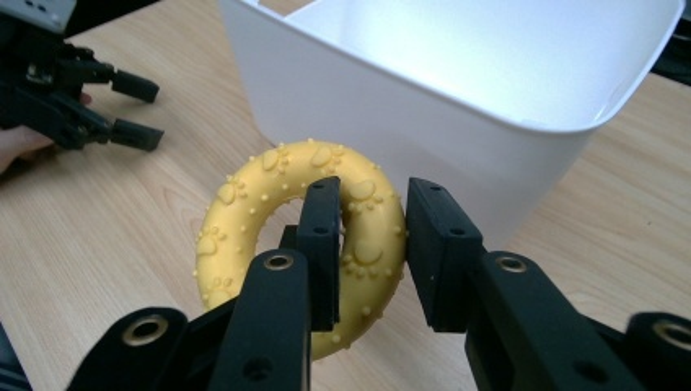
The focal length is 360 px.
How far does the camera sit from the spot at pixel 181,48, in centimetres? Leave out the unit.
44.2
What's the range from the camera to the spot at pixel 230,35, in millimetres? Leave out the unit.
245
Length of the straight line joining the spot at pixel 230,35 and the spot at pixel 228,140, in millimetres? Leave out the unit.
119
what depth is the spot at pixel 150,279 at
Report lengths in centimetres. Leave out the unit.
26.1
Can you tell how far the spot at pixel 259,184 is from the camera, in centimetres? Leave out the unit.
12.0
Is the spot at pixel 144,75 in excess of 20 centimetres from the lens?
yes
